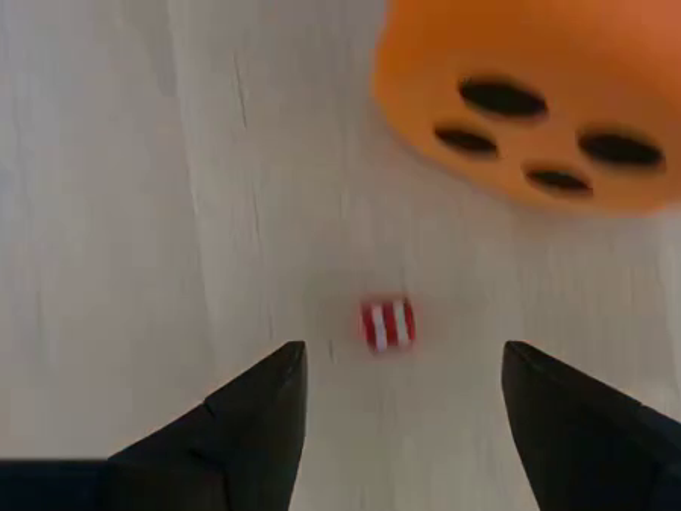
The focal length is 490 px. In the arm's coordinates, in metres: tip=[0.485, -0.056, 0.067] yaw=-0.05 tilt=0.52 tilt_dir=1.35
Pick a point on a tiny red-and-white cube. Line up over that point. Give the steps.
Tiny red-and-white cube: pixel (387, 322)
Where the gripper would land: (372, 362)
Error right in the image ≈ 0.004 m
Error up in the image ≈ 0.012 m
Image right, in the arm's axes = (cos(yaw), sin(yaw)) = (cos(-0.05), sin(-0.05)) = (0.999, -0.050)
Image up, in the arm's axes = (-sin(yaw), cos(yaw)) = (0.050, 0.999)
Move = error right × image right + error up × image up = 0.004 × (0.999, -0.050) + 0.012 × (0.050, 0.999) = (0.005, 0.012) m
Goal = tip + move = (0.485, -0.056) + (0.005, 0.012) = (0.490, -0.044) m
Distance to move = √(0.005² + 0.012²) = 0.013 m
Already lined up (within 0.02 m)? 0.013 < 0.02, so yes
